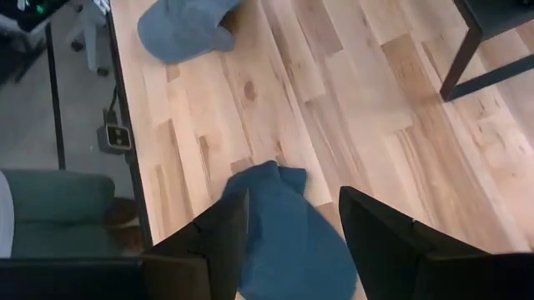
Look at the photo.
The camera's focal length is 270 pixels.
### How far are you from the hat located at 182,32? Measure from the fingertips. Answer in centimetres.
Around 43.4 cm.

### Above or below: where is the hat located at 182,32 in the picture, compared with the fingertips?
Above.

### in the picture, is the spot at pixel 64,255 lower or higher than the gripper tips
Lower.

